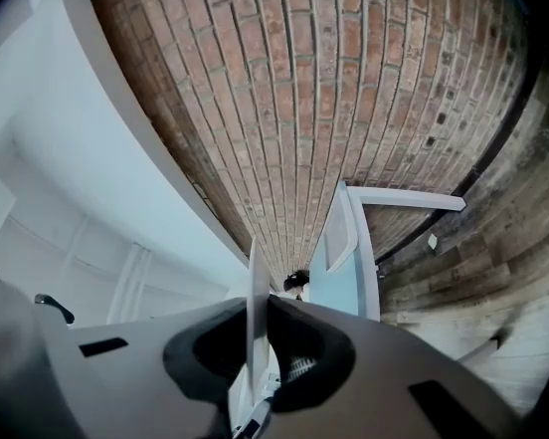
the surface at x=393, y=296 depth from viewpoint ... 108.0 centimeters
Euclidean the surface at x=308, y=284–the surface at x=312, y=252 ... 65.2 centimeters
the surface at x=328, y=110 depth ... 38.3 centimeters
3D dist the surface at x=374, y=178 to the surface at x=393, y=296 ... 119.7 centimeters
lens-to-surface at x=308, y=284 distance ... 173.2 centimeters
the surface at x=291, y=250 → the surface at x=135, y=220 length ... 129.4 centimeters
